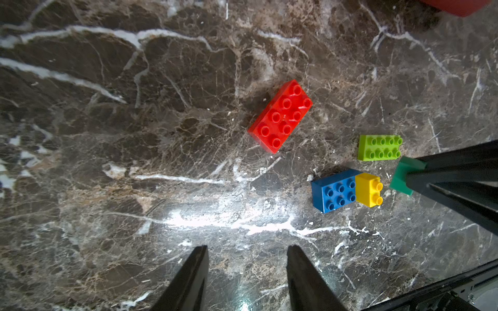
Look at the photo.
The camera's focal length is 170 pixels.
Q: If the camera image were mistakenly flipped horizontally, would the blue brick at column 334, row 189 appear to the left or right of the gripper?
A: left
Q: Mirror this picture across its horizontal midline: is the blue brick at column 334, row 189 now left or right of centre?
A: right
